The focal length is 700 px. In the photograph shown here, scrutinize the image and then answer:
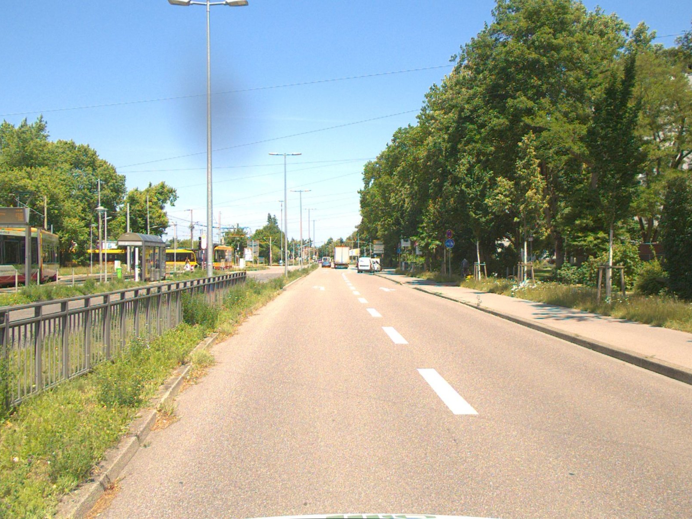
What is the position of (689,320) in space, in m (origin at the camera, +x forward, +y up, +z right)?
(14.60, -1.21, 7.17)

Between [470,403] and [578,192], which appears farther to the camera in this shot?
[578,192]

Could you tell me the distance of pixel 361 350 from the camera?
1179 cm

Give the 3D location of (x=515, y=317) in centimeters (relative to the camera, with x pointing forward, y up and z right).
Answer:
(1822, -144, 441)

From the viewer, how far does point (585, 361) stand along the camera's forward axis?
1092 cm

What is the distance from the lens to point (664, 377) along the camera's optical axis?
954 centimetres

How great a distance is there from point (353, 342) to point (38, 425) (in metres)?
7.78

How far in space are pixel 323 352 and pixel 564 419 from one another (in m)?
5.20

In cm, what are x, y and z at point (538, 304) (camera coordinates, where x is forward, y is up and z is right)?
(2263, -138, 624)

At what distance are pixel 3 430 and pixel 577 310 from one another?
16.7 meters

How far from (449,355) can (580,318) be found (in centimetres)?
694

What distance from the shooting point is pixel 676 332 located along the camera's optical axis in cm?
1372

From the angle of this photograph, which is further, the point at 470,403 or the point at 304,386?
the point at 304,386

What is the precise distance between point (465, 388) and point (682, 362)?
368 centimetres

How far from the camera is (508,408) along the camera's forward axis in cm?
740

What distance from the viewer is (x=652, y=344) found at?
12075 millimetres

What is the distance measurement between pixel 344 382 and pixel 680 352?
18.7ft

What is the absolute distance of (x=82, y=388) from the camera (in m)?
7.33

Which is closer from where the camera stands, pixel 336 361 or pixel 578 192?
pixel 336 361

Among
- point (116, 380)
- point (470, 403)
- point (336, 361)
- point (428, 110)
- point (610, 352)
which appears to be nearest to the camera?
point (116, 380)

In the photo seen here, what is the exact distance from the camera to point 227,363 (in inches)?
399

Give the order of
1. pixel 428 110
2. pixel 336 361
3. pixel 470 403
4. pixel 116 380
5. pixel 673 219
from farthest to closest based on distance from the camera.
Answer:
1. pixel 428 110
2. pixel 673 219
3. pixel 336 361
4. pixel 470 403
5. pixel 116 380

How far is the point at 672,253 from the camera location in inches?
933
